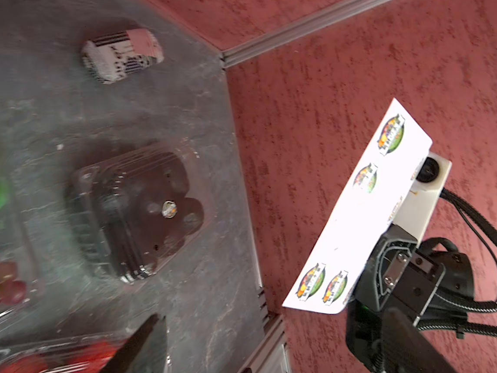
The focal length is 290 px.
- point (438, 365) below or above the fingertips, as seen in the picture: below
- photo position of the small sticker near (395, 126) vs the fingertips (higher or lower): higher
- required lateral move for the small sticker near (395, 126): right
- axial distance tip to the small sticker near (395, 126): 8.9 centimetres
